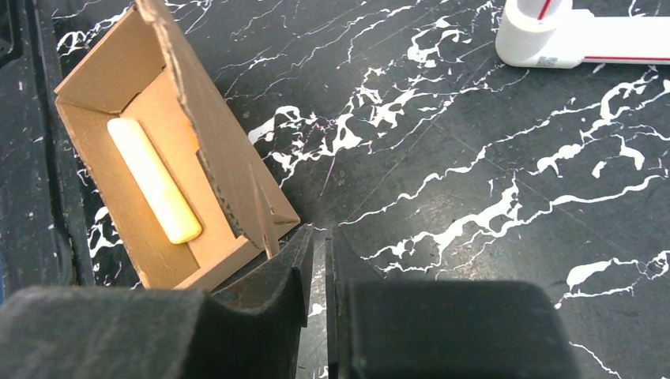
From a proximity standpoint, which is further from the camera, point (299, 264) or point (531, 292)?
point (299, 264)

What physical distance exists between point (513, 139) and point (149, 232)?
25.9 centimetres

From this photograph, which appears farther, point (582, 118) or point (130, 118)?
point (130, 118)

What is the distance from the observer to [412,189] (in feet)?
0.771

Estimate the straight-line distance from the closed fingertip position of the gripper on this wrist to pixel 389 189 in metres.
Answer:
0.102

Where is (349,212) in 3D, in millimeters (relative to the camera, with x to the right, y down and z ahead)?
(10, 14, 242)

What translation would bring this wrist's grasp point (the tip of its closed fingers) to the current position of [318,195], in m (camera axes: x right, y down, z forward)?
(-0.004, -0.016, 0.102)

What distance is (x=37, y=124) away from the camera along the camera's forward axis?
34.5 cm

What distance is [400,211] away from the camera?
0.234 meters

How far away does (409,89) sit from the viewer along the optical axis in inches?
9.85

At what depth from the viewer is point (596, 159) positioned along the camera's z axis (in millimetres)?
211

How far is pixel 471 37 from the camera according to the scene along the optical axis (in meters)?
0.247

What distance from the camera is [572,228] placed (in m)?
0.206

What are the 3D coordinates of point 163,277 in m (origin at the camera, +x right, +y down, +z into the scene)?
(-0.116, 0.057, 0.230)

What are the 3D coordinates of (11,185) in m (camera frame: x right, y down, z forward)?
(-0.319, -0.007, 0.334)

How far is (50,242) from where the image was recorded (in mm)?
309

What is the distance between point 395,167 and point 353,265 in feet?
0.506

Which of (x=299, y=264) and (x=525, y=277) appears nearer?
(x=299, y=264)

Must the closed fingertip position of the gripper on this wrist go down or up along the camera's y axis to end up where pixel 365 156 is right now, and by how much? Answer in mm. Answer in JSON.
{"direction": "up", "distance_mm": 44}

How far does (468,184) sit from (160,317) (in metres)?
0.222

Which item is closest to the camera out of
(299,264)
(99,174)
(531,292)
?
(531,292)

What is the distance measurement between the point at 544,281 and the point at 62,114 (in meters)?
0.346

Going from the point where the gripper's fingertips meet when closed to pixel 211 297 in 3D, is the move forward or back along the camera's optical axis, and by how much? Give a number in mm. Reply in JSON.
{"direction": "back", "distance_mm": 109}

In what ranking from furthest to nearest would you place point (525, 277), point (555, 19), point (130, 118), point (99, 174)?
point (130, 118) → point (99, 174) → point (525, 277) → point (555, 19)

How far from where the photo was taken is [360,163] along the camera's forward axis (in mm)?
248

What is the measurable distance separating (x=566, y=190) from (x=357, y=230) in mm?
134

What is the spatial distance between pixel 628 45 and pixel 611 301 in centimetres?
14.9
